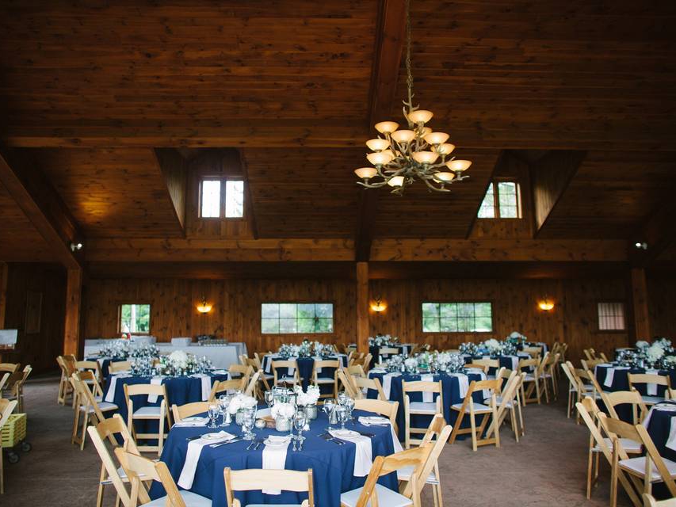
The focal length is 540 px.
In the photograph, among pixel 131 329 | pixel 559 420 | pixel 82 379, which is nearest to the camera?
pixel 82 379

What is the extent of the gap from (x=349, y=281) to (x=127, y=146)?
7.61 m

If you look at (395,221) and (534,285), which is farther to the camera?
(534,285)

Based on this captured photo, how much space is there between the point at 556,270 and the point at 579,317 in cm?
224

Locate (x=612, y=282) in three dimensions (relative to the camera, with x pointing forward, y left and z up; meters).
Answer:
(15.29, -7.79, -0.82)

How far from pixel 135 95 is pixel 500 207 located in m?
8.66

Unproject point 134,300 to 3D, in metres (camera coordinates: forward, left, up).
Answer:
(14.64, 5.54, -1.28)

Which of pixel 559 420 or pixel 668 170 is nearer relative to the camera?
pixel 559 420

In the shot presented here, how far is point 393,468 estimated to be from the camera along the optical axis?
307cm

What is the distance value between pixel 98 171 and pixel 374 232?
5.76 metres

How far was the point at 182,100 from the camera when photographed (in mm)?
8600

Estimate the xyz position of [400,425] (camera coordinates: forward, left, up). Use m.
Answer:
(6.97, -0.81, -2.22)

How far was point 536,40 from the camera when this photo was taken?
7748 millimetres

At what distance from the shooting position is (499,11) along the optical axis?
7.35m

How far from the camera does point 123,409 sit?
672 centimetres

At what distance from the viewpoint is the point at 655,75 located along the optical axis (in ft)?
27.6

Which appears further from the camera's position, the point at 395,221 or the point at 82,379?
the point at 395,221

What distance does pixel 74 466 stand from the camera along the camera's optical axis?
579cm

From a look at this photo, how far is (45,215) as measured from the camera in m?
10.2

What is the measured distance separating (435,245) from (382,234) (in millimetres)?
1263

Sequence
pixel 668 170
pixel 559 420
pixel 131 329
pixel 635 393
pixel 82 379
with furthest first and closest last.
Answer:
1. pixel 131 329
2. pixel 668 170
3. pixel 559 420
4. pixel 82 379
5. pixel 635 393

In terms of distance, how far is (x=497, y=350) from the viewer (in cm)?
1051

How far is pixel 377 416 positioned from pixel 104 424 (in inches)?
82.4
